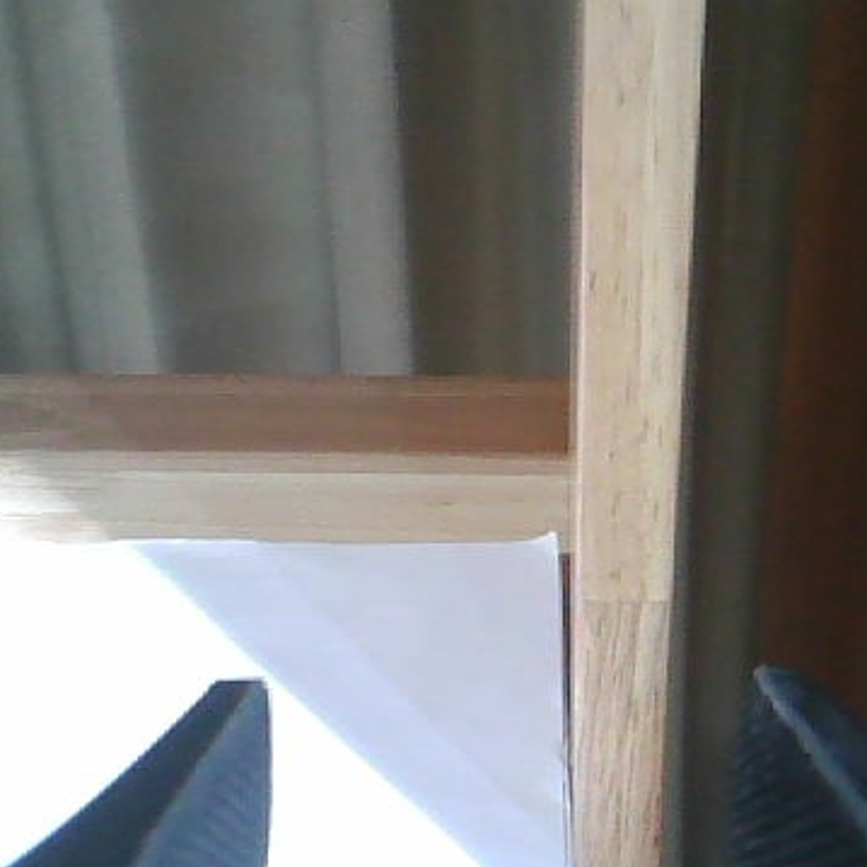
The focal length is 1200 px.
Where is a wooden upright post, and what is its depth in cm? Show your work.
Position in the image: (636, 406)
Opposite edges: (572, 500), (678, 503)
Apparent size = sqrt((678 - 572)^2 + (503 - 500)^2) = 106 px
Actual size ≈ 1.7 cm
Distance = focal length * actual size / apparent size = 1200 * 1.7 / 106 = 19.2 cm
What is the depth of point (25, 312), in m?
0.61
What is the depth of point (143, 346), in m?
0.61
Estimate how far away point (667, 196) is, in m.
0.17
